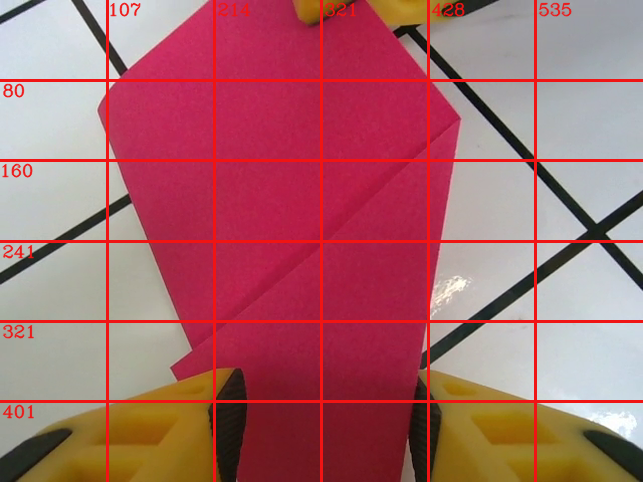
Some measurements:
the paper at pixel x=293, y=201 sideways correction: Left: 1.0 cm
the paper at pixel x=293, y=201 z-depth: 12.4 cm
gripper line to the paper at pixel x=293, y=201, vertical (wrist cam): Up: 2.9 cm
